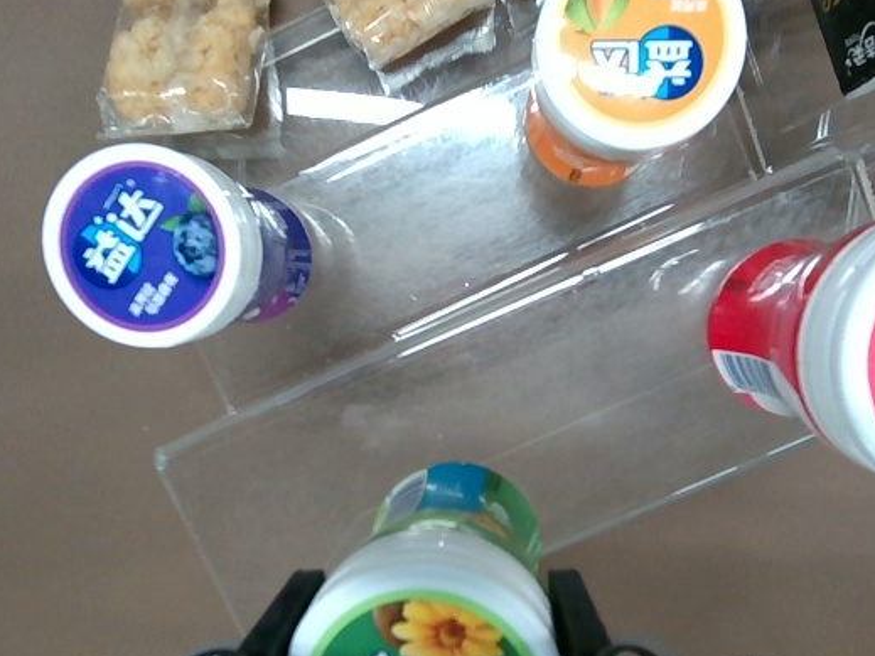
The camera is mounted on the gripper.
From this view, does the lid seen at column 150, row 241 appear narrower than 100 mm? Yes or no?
Yes
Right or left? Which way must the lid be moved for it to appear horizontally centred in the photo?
right
